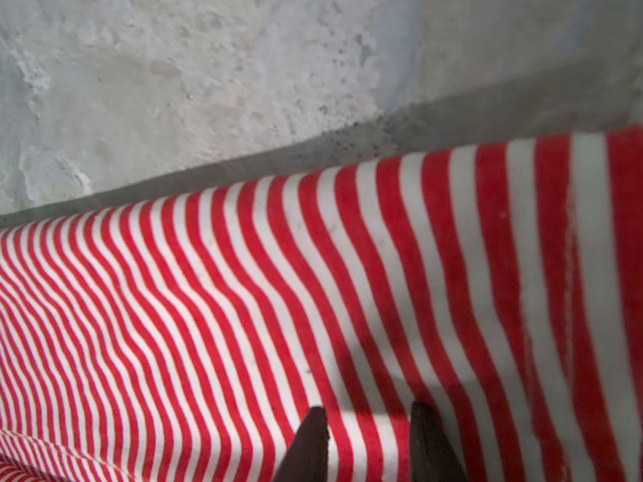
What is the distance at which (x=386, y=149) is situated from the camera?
0.080 metres

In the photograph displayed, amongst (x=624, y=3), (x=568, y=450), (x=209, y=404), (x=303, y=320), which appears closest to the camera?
(x=624, y=3)

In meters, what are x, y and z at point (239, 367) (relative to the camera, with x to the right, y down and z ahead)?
(-0.023, 0.034, 0.118)

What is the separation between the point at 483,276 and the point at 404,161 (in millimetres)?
26

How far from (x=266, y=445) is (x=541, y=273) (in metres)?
0.094

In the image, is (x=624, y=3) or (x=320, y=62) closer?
(x=624, y=3)

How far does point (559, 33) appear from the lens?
5.8cm

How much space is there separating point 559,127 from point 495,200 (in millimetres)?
16

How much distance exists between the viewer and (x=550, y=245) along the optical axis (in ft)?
0.216

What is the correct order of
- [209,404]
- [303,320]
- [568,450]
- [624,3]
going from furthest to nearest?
[209,404]
[303,320]
[568,450]
[624,3]

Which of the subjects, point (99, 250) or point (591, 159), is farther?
point (99, 250)

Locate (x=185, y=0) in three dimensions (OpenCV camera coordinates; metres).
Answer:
(-0.033, -0.055, 0.094)

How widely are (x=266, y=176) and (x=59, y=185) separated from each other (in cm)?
9.1

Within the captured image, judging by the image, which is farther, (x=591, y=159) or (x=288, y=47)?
(x=288, y=47)

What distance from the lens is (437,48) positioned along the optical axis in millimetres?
69

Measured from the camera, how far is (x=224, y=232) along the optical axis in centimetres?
10.2

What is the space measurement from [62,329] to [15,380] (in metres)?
0.063

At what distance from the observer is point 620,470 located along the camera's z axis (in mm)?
73

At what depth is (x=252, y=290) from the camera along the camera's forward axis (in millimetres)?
106

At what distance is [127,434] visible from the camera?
0.535 ft

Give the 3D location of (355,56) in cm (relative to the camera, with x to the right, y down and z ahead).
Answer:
(0.7, -3.6, 7.7)

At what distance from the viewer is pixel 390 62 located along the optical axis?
0.074 metres
